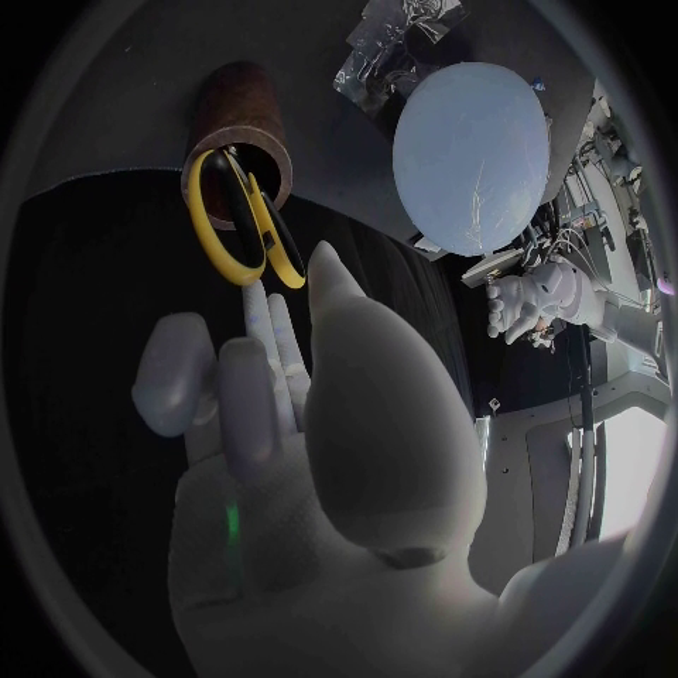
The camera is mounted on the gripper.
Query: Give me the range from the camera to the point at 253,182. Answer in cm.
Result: 13.7 centimetres
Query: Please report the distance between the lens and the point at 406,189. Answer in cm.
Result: 16.2 centimetres
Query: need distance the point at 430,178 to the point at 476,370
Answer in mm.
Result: 2949 millimetres
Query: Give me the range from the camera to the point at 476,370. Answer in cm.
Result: 227.7 centimetres
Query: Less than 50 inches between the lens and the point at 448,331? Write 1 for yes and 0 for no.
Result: 0
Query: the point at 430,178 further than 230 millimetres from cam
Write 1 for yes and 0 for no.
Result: 0
